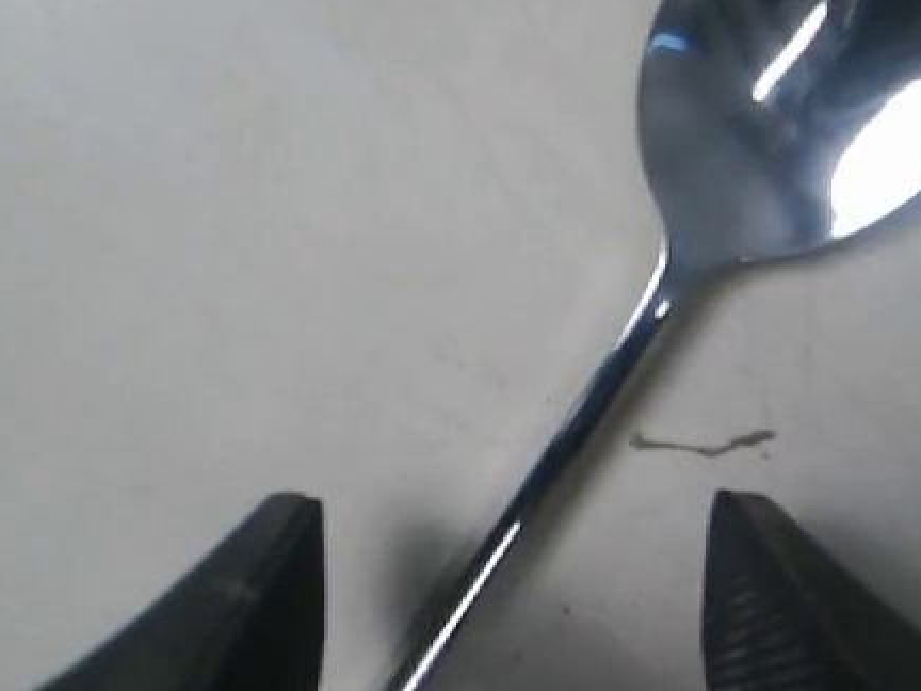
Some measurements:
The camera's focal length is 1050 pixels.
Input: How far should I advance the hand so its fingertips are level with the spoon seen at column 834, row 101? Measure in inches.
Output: 0.8 inches
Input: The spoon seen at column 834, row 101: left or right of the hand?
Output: right
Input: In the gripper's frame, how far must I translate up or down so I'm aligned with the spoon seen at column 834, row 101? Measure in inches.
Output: up 2.0 inches
